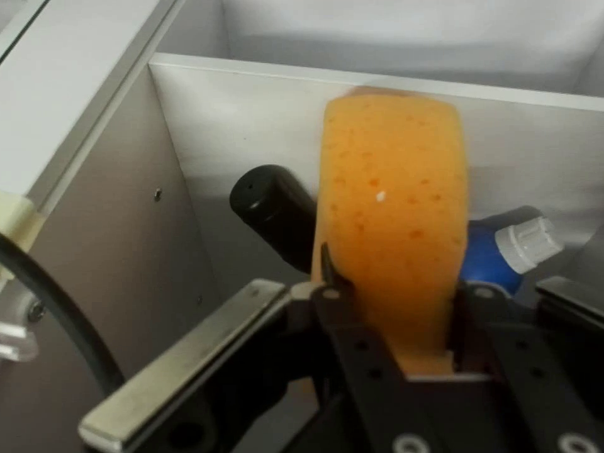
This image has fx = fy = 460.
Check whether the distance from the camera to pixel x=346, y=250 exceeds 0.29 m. no
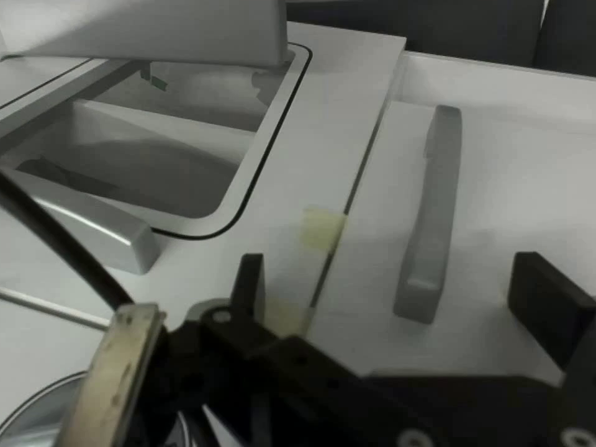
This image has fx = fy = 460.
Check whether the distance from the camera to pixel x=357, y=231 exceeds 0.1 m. yes
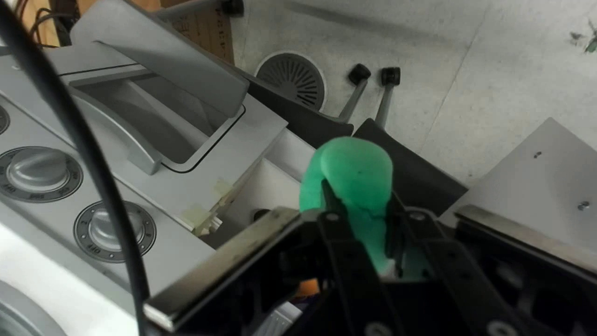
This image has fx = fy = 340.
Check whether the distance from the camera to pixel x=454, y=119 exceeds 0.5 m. yes
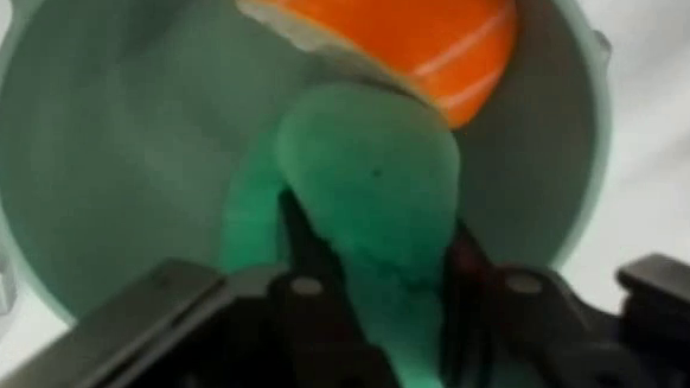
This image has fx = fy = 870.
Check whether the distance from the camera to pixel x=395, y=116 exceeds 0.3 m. no
